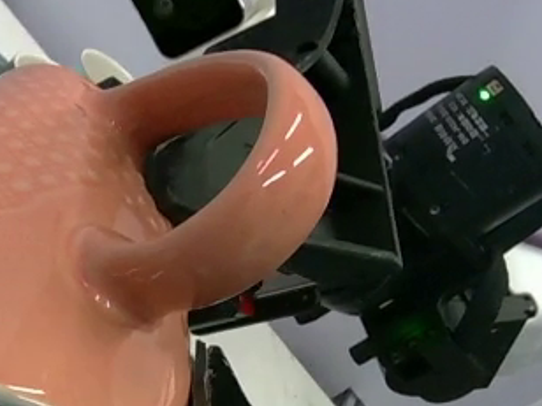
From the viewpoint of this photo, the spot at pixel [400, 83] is 81.1 centimeters away.
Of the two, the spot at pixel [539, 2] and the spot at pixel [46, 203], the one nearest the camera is the spot at pixel [46, 203].
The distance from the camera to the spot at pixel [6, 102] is 13.0 centimeters.
